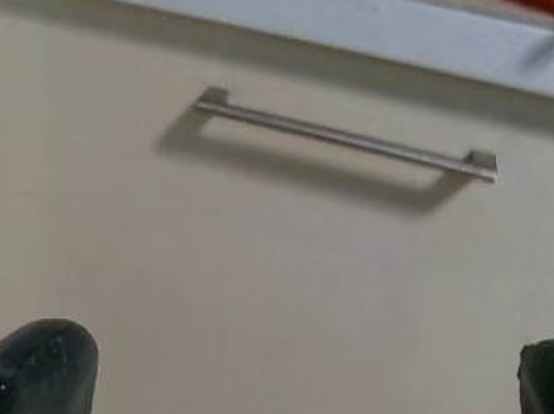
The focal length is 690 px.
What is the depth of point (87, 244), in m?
0.55
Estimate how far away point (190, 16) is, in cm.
42.1
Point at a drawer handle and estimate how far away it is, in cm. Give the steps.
Location: (346, 137)
Opposite edges: (197, 97), (496, 169)
Size in pixels = √((496 − 197)² + (169 − 97)²) = 308 px
Physical size ≈ 19.5 cm
Distance from the camera = focal length × physical size / size in pixels = 690 × 19.5 / 308 = 43.7 cm
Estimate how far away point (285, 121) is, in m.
0.44
